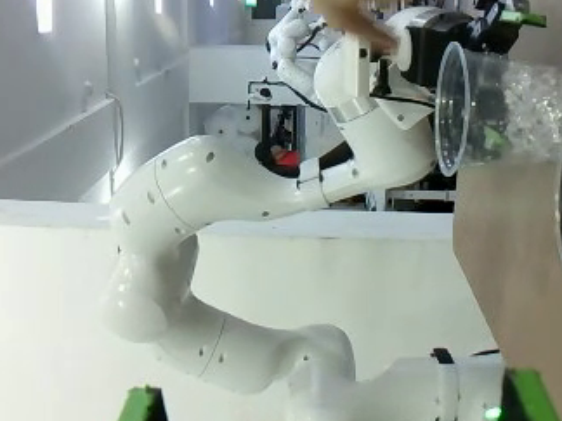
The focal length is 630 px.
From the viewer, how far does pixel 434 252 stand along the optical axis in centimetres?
194.5

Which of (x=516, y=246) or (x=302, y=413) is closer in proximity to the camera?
(x=516, y=246)

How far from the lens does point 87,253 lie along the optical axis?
74.96 inches

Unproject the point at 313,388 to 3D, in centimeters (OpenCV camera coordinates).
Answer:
(4.6, 25.9, 87.0)

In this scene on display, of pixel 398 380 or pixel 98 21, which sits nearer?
pixel 398 380

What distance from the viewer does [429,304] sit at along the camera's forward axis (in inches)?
78.36

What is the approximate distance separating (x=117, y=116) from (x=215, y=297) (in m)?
2.70

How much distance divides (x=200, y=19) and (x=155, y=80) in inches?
64.34

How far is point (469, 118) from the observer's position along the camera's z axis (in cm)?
36.9

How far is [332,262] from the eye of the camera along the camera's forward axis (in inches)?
77.69

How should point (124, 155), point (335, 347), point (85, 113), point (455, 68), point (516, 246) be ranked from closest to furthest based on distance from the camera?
point (455, 68), point (516, 246), point (335, 347), point (85, 113), point (124, 155)

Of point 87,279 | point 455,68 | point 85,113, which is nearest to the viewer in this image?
point 455,68

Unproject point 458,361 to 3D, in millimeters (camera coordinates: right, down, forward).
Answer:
(276, 235, 915)

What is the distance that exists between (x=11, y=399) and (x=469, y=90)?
2.21m

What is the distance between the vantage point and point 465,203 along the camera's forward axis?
0.93 metres

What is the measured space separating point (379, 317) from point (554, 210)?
1479mm

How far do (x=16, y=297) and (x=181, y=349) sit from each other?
4.382ft

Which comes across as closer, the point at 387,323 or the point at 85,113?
the point at 387,323

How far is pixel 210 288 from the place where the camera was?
202.2cm

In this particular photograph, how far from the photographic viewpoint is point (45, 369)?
6.720 ft

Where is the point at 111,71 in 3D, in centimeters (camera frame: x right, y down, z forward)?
(-119.2, -97.3, 416.8)

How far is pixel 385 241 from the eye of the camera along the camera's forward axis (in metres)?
1.95

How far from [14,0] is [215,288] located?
1.79 m
